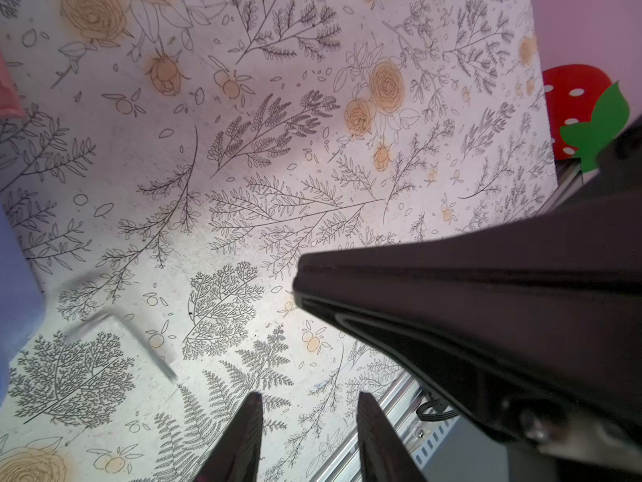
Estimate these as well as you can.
Of the surface at (x=222, y=41) and the surface at (x=291, y=322), the one farther from the camera is the surface at (x=291, y=322).
Seen from the camera, the surface at (x=308, y=248) lies at a depth of 22.2 centimeters.
The camera is separated from the surface at (x=253, y=129) by 19.0 centimeters.
The distance between the camera and the surface at (x=489, y=80) comes out to 31.2 centimeters.
The surface at (x=266, y=315) is at a depth of 20.9 centimeters.
The camera sees the surface at (x=114, y=164) at a depth of 15.4 centimeters.
